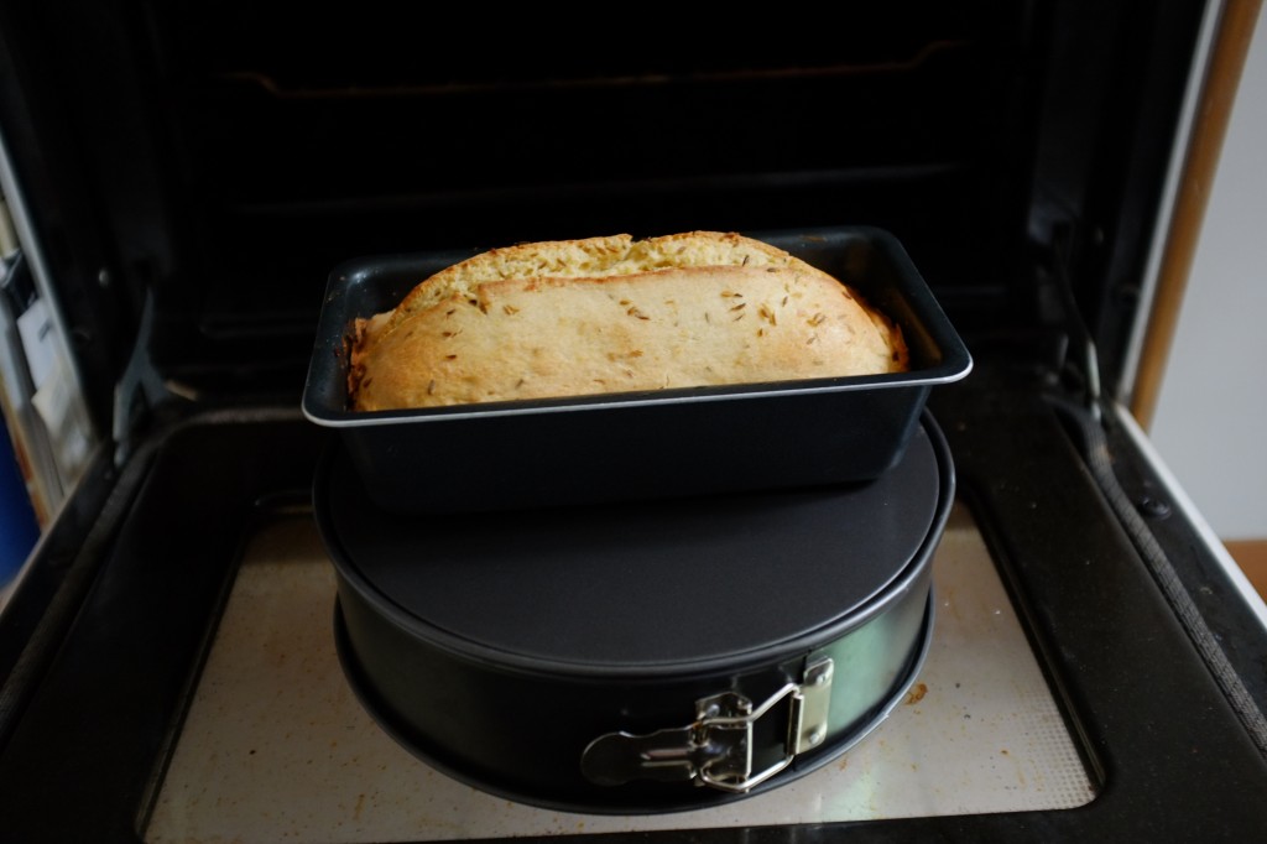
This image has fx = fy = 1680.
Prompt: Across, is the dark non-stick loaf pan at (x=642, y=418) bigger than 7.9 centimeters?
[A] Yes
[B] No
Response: [A] Yes

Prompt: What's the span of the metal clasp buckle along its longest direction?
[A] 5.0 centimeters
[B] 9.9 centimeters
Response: [B] 9.9 centimeters

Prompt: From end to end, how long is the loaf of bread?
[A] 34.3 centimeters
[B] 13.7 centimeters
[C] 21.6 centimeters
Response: [C] 21.6 centimeters

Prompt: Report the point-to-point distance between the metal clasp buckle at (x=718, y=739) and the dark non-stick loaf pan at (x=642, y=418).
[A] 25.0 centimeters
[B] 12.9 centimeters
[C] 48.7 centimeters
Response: [B] 12.9 centimeters

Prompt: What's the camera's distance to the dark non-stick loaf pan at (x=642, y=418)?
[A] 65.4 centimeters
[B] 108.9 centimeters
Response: [A] 65.4 centimeters

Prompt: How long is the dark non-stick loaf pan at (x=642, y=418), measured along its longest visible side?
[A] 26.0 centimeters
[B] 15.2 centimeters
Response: [A] 26.0 centimeters

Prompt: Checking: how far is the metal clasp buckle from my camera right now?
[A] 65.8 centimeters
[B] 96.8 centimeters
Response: [A] 65.8 centimeters

